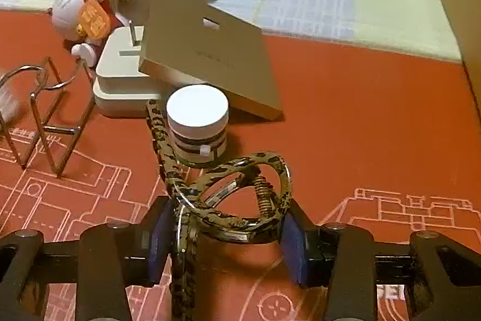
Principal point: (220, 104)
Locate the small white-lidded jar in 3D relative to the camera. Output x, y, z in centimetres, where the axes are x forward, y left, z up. (20.8, 1.4, 0.0)
